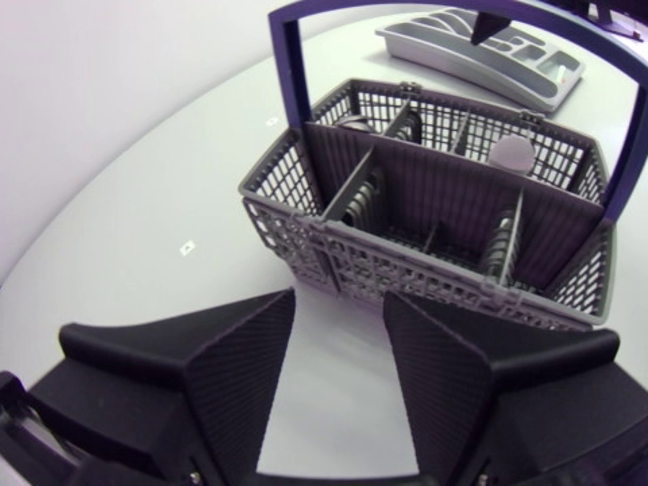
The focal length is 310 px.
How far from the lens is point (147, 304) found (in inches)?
11.57

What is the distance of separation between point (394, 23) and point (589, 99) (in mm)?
408

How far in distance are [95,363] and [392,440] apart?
210 mm

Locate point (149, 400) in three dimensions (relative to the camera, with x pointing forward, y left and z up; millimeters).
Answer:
(36, 27, -24)

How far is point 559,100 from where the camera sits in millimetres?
313

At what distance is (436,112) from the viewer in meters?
0.22

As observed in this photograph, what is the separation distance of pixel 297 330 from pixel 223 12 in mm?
641

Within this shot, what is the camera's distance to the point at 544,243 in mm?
175

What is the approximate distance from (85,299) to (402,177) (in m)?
0.41

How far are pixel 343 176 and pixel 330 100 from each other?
2.59 inches

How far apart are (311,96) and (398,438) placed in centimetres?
47.7

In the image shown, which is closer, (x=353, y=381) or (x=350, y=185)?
(x=350, y=185)

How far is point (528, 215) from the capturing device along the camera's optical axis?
16.9 cm

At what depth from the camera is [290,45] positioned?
0.15 metres

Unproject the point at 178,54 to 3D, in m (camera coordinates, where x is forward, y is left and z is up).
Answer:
(0.492, 0.307, 0.379)

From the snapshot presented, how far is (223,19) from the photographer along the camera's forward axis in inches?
19.85

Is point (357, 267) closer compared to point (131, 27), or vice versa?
point (357, 267)

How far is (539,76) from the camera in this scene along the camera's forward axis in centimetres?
34.4

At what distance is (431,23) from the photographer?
0.50m

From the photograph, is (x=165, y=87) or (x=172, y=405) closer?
(x=172, y=405)

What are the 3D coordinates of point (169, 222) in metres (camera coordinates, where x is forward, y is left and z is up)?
(0.359, 0.200, 0.024)

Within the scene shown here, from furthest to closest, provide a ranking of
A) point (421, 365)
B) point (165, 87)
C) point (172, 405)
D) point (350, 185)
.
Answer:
point (165, 87) → point (350, 185) → point (421, 365) → point (172, 405)

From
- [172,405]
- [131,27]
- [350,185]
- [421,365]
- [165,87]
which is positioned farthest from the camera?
[165,87]
